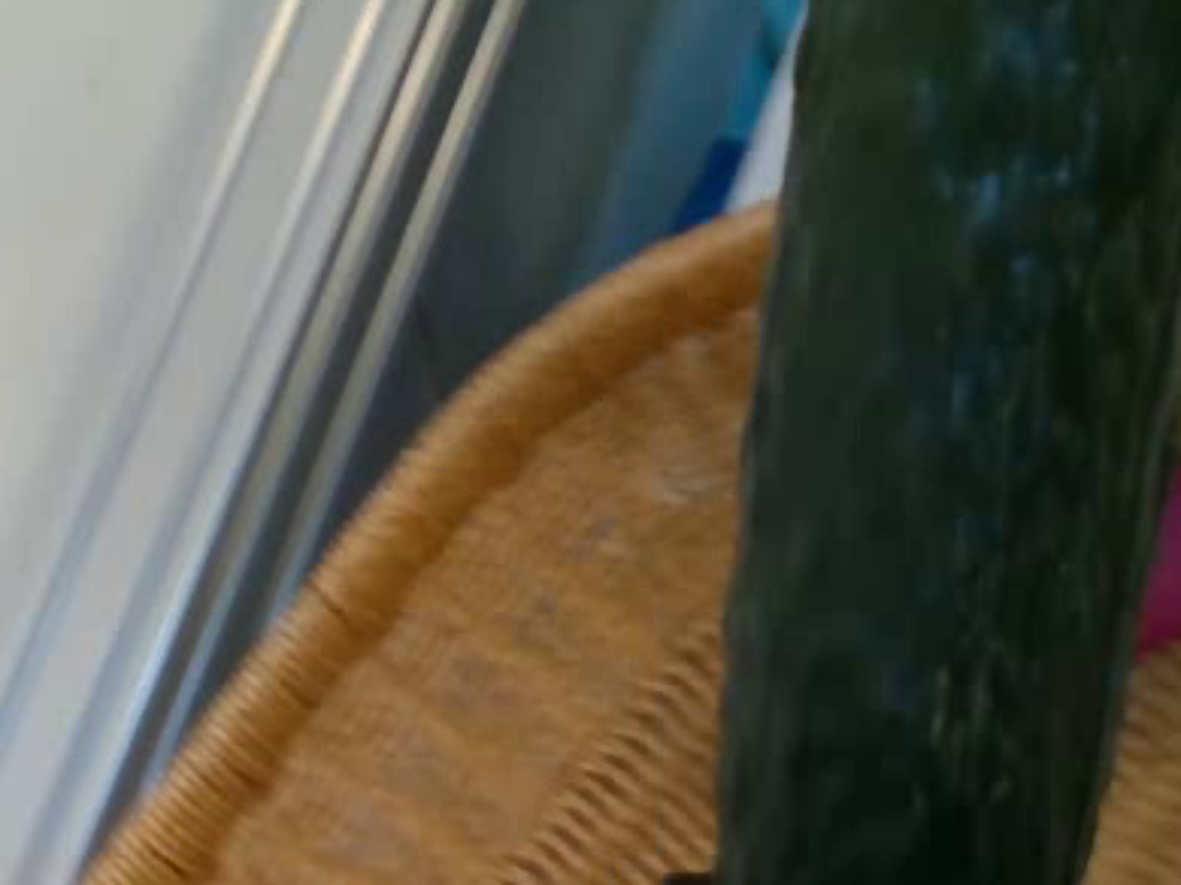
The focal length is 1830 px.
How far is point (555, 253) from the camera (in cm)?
72.2
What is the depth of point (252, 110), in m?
0.55
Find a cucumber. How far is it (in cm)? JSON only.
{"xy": [1018, 113], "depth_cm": 12.7}
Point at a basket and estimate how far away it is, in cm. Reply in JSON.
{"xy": [419, 825], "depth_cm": 41.8}
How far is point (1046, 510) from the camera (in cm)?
13.5
